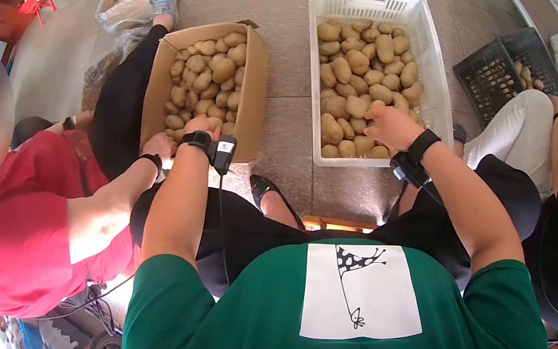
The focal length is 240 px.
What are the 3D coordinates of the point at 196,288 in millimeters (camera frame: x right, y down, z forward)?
(-95, 125, 232)

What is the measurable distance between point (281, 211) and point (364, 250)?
37.6cm

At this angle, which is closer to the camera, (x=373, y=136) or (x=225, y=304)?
(x=225, y=304)

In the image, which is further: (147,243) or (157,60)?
(157,60)

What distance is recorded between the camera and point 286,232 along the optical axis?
1.410ft

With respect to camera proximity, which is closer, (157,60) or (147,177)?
(147,177)

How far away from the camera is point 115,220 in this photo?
34.7 cm

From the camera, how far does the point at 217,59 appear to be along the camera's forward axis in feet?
1.977

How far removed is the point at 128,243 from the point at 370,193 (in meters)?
0.695

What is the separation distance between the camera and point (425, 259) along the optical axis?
9.69 inches

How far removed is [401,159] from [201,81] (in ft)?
1.869

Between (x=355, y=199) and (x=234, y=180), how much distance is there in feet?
1.280

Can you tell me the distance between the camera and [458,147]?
0.654 meters

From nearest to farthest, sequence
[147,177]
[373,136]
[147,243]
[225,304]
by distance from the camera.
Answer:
[225,304], [147,243], [373,136], [147,177]

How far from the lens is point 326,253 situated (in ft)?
0.901

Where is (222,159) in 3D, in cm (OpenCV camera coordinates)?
(-10.1, -2.6, 41.4)

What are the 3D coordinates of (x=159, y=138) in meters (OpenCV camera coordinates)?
(-0.322, -0.101, 0.574)

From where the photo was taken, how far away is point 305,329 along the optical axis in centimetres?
18.3

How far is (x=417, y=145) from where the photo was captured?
312 mm

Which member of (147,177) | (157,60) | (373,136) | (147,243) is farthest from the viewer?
(157,60)

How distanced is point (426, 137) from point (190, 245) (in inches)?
15.25

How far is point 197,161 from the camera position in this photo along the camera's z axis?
0.382 meters

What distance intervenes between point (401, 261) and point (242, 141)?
488 millimetres
